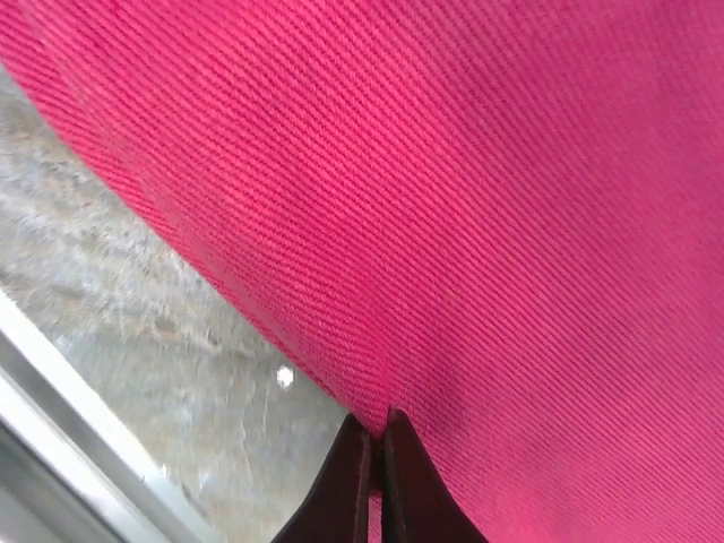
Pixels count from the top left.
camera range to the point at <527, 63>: 0.077 metres.
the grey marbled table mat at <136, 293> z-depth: 0.091 metres.
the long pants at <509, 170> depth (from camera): 0.083 metres.
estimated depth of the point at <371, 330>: 0.086 metres.
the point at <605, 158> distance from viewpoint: 0.085 metres.
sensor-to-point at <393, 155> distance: 0.079 metres.
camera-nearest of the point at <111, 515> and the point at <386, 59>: The point at <386, 59>.
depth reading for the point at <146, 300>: 0.091 metres.
